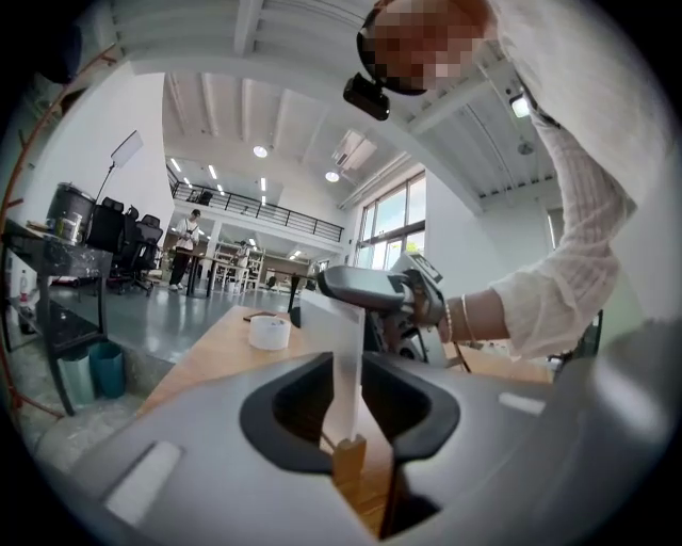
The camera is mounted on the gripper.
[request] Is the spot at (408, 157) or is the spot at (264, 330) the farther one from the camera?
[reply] the spot at (408, 157)
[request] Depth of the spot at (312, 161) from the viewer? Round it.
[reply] roughly 5.4 m
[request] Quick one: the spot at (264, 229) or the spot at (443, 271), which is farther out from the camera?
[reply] the spot at (264, 229)
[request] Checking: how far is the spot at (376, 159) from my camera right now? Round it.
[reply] roughly 4.8 m
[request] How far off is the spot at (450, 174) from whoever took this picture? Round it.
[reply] roughly 1.7 m
